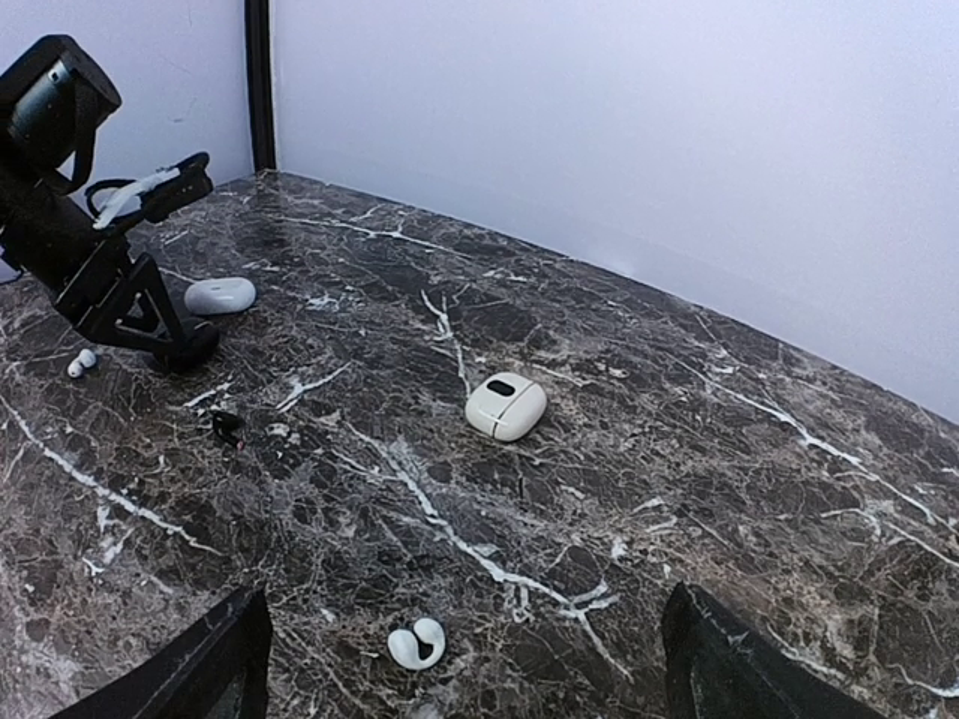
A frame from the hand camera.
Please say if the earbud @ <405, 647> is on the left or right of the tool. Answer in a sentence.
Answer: The answer is left.
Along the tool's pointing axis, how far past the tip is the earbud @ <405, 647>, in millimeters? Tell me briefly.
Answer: 68 millimetres along the approach axis.
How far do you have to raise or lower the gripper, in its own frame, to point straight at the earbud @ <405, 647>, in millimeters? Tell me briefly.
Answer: Target offset 118 millimetres down.
